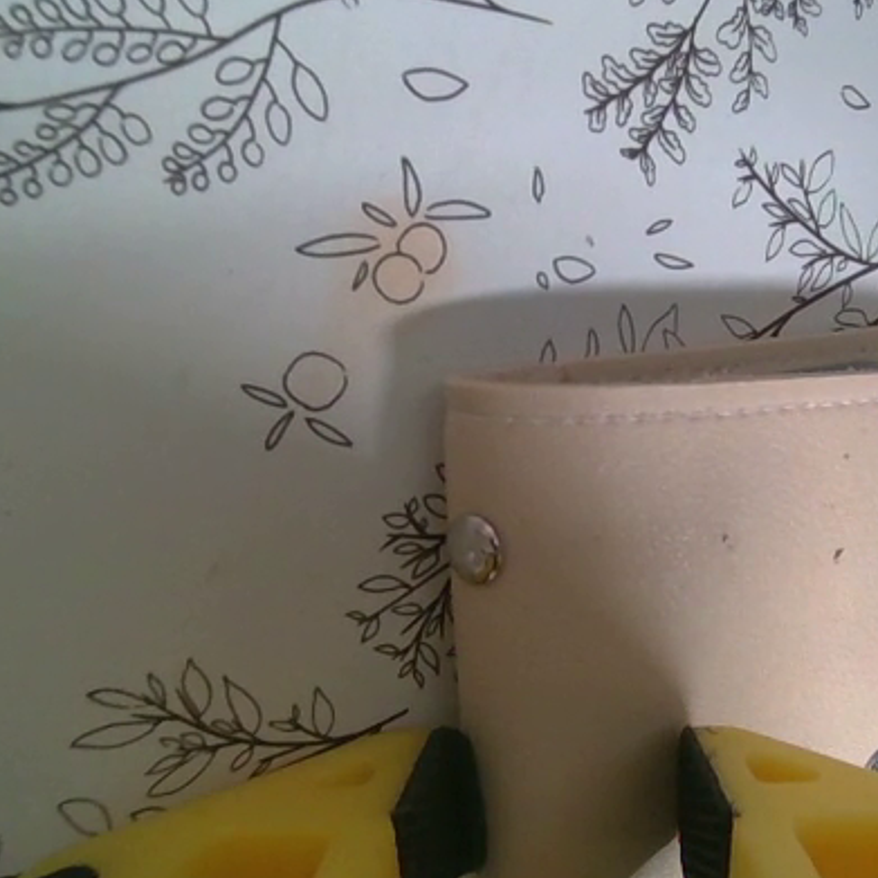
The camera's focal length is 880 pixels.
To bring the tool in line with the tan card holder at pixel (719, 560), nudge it right.
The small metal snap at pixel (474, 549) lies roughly 1 inch from the fingertips.
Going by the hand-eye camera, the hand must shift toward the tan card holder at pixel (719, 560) up.
